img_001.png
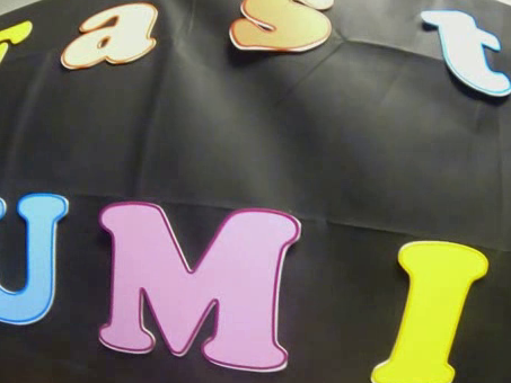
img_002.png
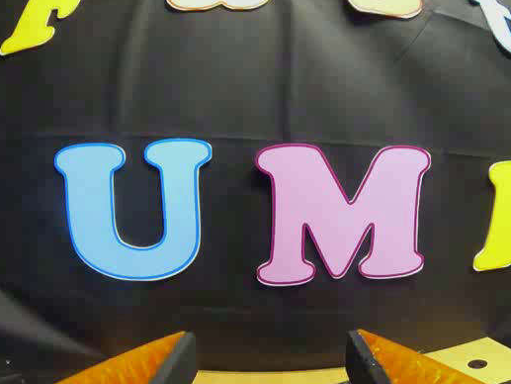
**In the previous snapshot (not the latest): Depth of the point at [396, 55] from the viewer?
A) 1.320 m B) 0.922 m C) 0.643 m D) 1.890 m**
C) 0.643 m

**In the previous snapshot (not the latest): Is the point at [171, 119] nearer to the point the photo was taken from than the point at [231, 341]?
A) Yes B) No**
B) No

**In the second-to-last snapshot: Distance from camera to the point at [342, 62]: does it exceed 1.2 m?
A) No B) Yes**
A) No

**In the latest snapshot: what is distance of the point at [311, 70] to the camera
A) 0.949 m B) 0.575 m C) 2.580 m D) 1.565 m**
B) 0.575 m

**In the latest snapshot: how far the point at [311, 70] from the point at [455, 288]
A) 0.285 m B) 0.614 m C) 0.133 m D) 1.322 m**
B) 0.614 m

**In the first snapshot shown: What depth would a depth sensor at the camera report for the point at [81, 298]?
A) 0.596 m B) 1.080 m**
A) 0.596 m

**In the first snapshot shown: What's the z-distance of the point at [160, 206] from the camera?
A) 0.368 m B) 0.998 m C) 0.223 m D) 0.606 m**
D) 0.606 m

